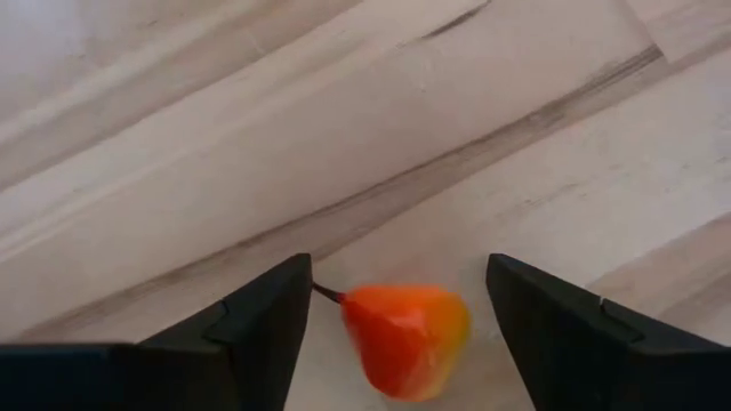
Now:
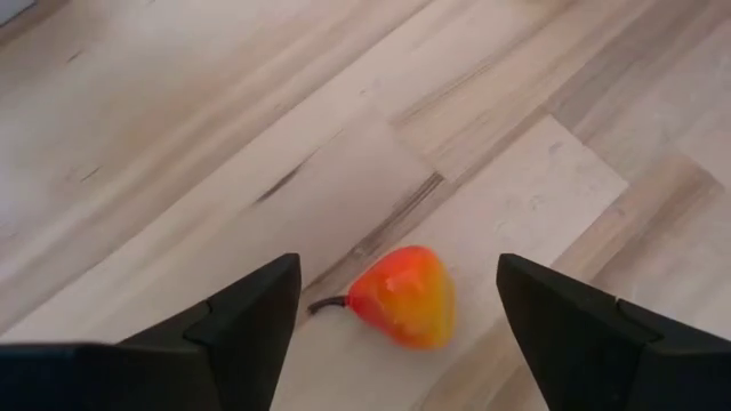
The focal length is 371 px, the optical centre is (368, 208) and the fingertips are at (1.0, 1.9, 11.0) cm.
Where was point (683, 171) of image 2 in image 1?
out of view
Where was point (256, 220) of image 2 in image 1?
[407, 67]
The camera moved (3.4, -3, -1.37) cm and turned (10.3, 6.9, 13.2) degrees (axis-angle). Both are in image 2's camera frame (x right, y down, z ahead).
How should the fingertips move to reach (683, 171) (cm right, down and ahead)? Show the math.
In image 1: out of view, so can't triangulate
Depth ≈ 13.8 cm
Right of the camera ≈ 11.9 cm
Down from the camera ≈ -1.4 cm
Offset = (right, down, depth) - fingertips = (11.9, -1.4, 13.8) - (1.0, 1.9, 11.0) = (10.9, -3.3, 2.8) cm
Is that point where the fingertips would close? no
